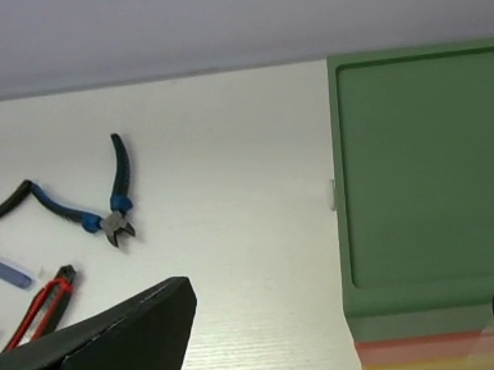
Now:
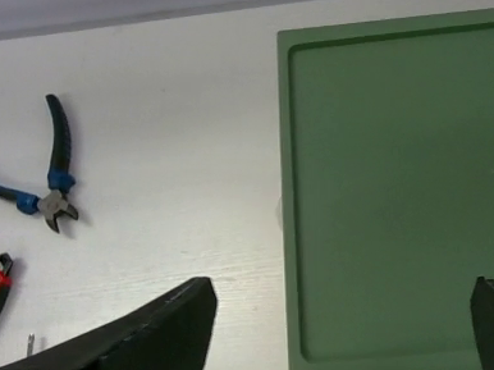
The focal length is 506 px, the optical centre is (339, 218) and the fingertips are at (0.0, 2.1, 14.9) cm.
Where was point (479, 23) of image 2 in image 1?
[484, 47]
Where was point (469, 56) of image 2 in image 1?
[477, 72]
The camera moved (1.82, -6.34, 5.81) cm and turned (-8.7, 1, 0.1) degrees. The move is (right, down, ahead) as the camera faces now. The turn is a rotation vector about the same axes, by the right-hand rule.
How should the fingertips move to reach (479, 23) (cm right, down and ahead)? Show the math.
Match in image 1: (484, 47)
Lens distortion: small
Corrected for the turn = (484, 47) rotated by (8.7, -1, -0.1) degrees = (483, -43)
Shift in y = -43 - 23 = -66 px
Pixels from centre = -43 - 218 = -261 px
Depth = (focal length · move down - pixels from centre · move ahead) / shift = (506 · (-6.34) - (-261) · 5.81) / (-66) = (-3208.04 - (-1516.41)) / (-66) = -1691.63 / (-66) = 25.6 cm
Right of the camera = (x - centre x) · depth / focal length = (479 - 339) · 25.6 / 506 = 7.1 cm
Down from the camera = (y - centre y) · depth / focal length = (23 - 218) · 25.6 / 506 = -9.9 cm
From the fingertips = (right, down, depth) - fingertips = (7.1, -9.9, 25.6) - (0.0, 2.1, 14.9) = (7.1, -12.0, 10.7) cm
If I closed now, would that point be between the fingertips? no
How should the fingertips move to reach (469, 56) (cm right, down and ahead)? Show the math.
Match in image 1: (477, 72)
Lens distortion: small
Corrected for the turn = (477, 72) rotated by (8.7, -1, -0.1) degrees = (475, -15)
Shift in y = -15 - 56 = -71 px
Pixels from centre = -15 - 218 = -233 px
Depth = (focal length · move down - pixels from centre · move ahead) / shift = (506 · (-6.34) - (-233) · 5.81) / (-71) = (-3208.04 - (-1353.73)) / (-71) = -1854.31 / (-71) = 26.1 cm
Right of the camera = (x - centre x) · depth / focal length = (469 - 339) · 26.1 / 506 = 6.7 cm
Down from the camera = (y - centre y) · depth / focal length = (56 - 218) · 26.1 / 506 = -8.4 cm
From the fingertips = (right, down, depth) - fingertips = (6.7, -8.4, 26.1) - (0.0, 2.1, 14.9) = (6.7, -10.5, 11.2) cm
If I closed now, would that point be between the fingertips? no
